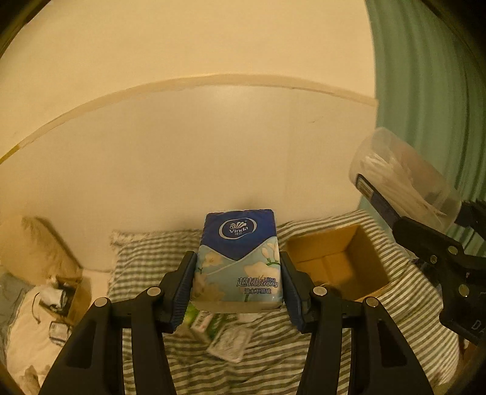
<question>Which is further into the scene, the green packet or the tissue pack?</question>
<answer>green packet</answer>
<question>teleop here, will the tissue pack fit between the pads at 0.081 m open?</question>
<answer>Yes.</answer>
